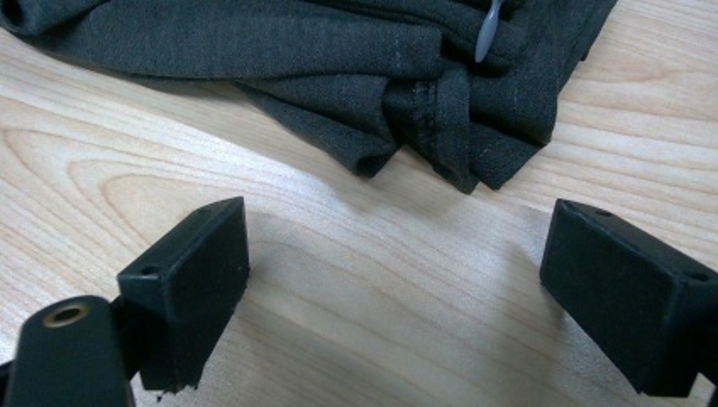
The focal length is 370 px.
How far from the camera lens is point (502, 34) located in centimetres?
10.0

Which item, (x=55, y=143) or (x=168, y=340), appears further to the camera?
(x=55, y=143)

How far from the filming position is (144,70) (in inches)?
4.81

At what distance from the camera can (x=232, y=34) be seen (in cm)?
10.8

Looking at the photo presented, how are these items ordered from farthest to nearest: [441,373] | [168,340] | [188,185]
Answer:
[188,185] > [441,373] > [168,340]

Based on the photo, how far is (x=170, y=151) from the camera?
120 mm

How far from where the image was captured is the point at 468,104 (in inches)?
3.86

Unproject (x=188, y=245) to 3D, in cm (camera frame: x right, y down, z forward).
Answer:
(-3.1, 0.8, 6.7)

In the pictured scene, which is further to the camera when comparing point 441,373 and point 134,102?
point 134,102

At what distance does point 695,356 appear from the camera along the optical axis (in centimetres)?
6.1

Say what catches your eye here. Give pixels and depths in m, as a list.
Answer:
- small pale tag [488,33]: 0.095 m

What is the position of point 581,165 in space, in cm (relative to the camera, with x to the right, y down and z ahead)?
(7.2, -1.2, 11.7)

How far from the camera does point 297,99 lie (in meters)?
0.110

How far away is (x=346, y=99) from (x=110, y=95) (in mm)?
92

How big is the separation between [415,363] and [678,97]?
13.1cm

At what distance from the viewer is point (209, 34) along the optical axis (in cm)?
11.2

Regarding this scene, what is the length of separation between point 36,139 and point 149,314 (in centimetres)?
10.4

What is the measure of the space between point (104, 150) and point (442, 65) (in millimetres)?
111
